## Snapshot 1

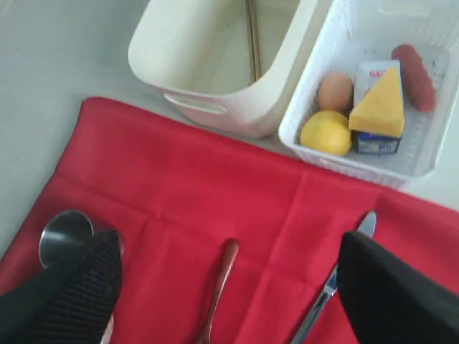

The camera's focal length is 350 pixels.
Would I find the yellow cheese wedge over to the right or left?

Right.

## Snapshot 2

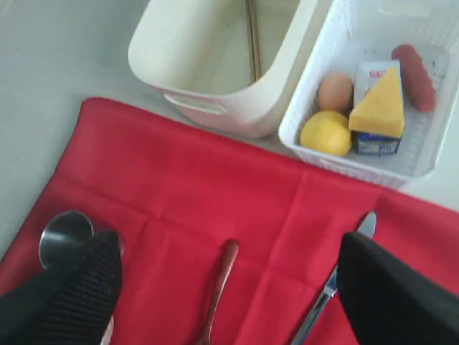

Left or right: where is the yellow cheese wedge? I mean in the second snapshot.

Right.

